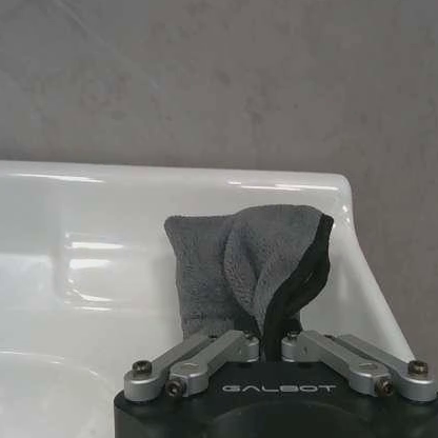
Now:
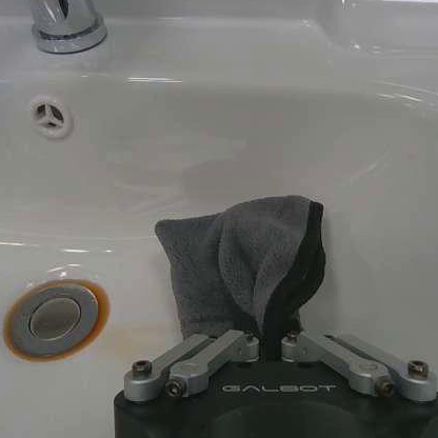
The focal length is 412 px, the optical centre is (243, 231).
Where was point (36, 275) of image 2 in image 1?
out of view
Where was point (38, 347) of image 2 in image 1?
out of view
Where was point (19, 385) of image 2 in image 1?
out of view
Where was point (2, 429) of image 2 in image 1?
out of view
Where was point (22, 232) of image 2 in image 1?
out of view
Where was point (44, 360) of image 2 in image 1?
out of view
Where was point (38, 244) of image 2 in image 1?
out of view
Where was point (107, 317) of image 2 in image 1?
out of view
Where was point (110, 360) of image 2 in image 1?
out of view
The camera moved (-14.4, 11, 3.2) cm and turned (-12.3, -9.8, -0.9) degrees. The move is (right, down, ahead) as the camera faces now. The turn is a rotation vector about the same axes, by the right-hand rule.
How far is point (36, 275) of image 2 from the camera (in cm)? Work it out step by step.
In image 1: out of view, so can't triangulate
Depth: about 30.4 cm
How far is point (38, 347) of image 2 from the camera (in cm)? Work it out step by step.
In image 1: out of view, so can't triangulate
Depth: about 27.2 cm
